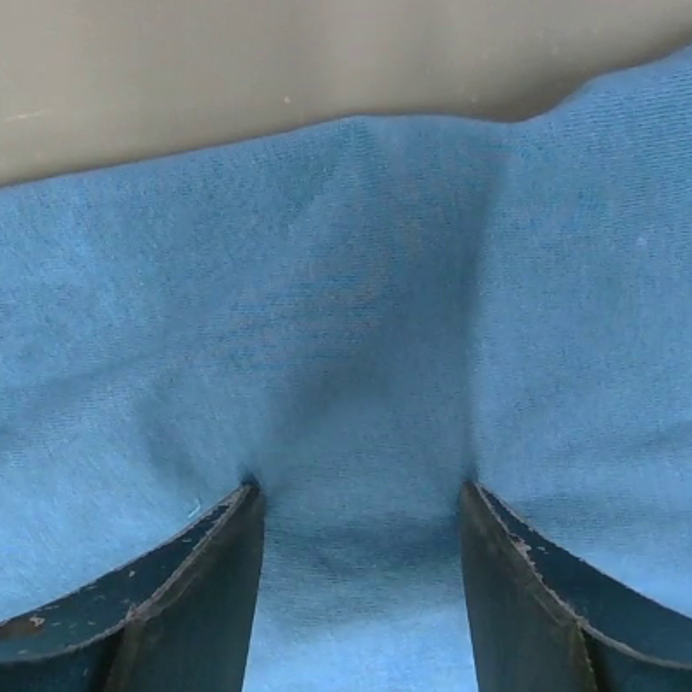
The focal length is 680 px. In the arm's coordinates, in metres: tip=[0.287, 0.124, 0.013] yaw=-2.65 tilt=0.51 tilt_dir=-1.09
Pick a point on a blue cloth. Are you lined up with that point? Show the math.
Blue cloth: pixel (635, 308)
Spot straight below the gripper: (359, 488)
Error right in the image: about 0.056 m
Error up in the image: about 0.043 m
Image right, in the arm's axes = (cos(yaw), sin(yaw)) = (cos(-2.65), sin(-2.65)) = (-0.882, -0.472)
Image up, in the arm's axes = (-sin(yaw), cos(yaw)) = (0.472, -0.882)
Move = error right * image right + error up * image up = 0.056 * (-0.882, -0.472) + 0.043 * (0.472, -0.882) = (-0.029, -0.064) m
Goal = tip + move = (0.287, 0.124) + (-0.029, -0.064) = (0.258, 0.060) m
Distance to move = sqrt((-0.029)^2 + (-0.064)^2) = 0.070 m
Lined up (within 0.02 m)? 0.070 >= 0.02, so no
